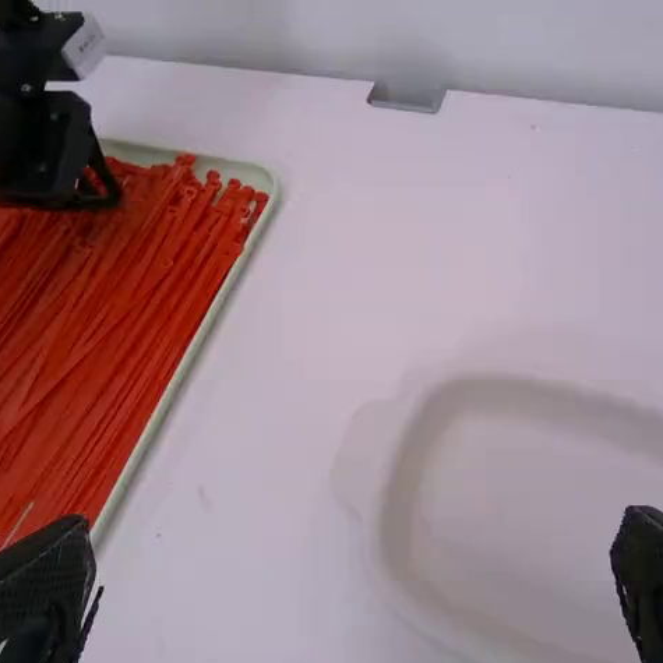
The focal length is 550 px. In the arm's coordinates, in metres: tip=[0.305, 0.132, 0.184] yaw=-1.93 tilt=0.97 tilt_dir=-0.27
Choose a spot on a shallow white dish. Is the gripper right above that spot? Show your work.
Shallow white dish: at (575, 489)
Spot straight below the gripper: (415, 608)
Gap right in the image ≈ 0.090 m
Gap up in the image ≈ 0.060 m
Image right, in the arm's axes = (cos(yaw), sin(yaw)) = (cos(-1.93), sin(-1.93)) = (-0.352, -0.936)
Image up, in the arm's axes = (-sin(yaw), cos(yaw)) = (0.936, -0.352)
Move = gap right * image right + gap up * image up = 0.090 * (-0.352, -0.936) + 0.060 * (0.936, -0.352) = (0.024, -0.105) m
Target = tip + move = (0.305, 0.132) + (0.024, -0.105) = (0.329, 0.027) m
Distance to move = sqrt(0.024^2 + (-0.105)^2) = 0.108 m
Lined up (within 0.02 m)? 0.108 >= 0.02, so no
